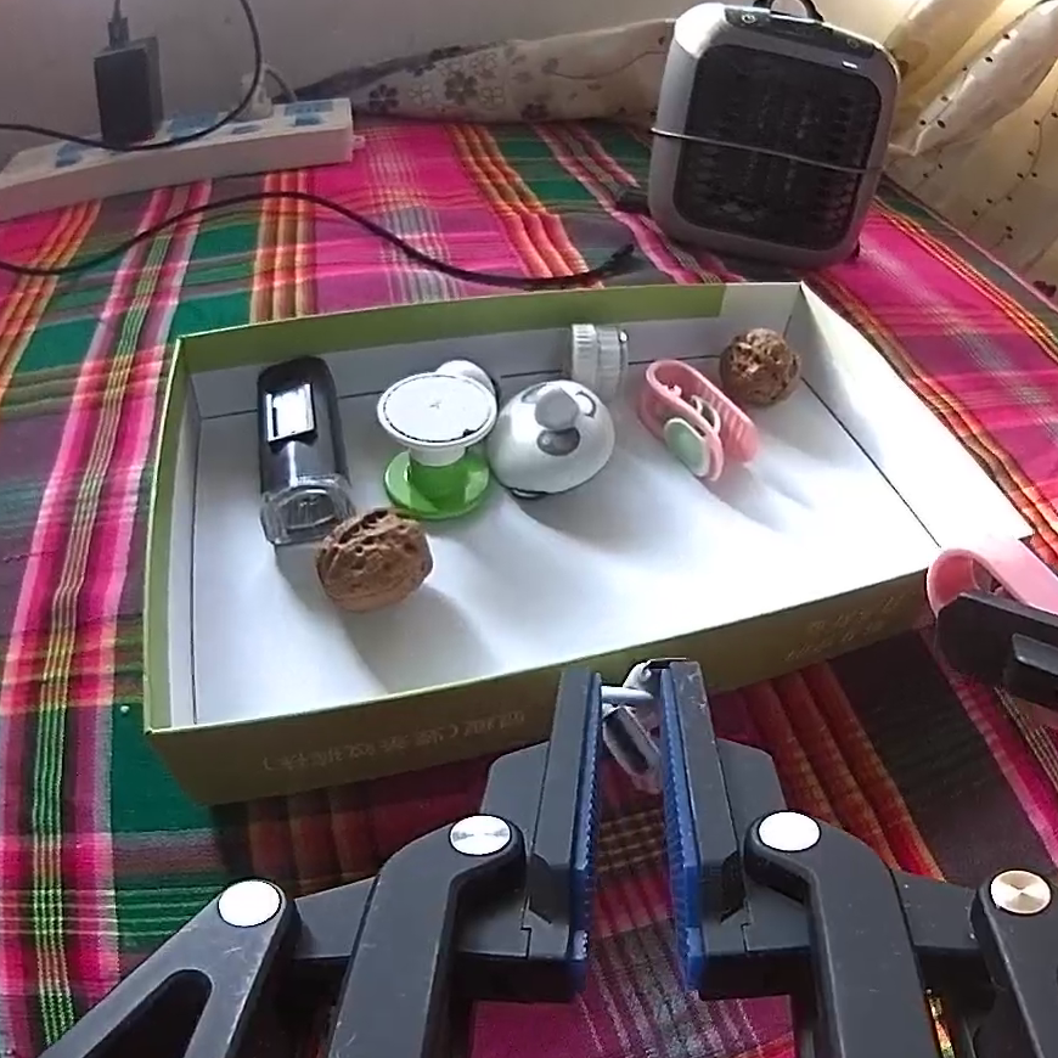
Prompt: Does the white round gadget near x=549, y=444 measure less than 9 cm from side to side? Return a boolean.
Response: true

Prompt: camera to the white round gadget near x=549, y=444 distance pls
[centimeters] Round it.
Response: 22 cm

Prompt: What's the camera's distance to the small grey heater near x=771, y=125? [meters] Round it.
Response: 0.33 m

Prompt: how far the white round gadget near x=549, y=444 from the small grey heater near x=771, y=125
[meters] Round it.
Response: 0.22 m

